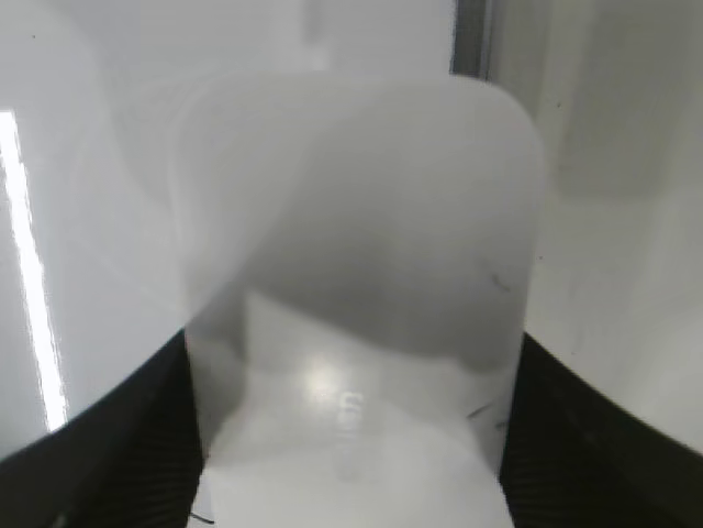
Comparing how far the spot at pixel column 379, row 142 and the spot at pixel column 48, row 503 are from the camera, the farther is the spot at pixel column 379, row 142.
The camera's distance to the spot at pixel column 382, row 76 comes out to 0.19 meters.
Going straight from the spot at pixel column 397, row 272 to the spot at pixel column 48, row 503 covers 0.06 meters.
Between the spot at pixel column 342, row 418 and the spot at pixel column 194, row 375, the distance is 0.03 meters.
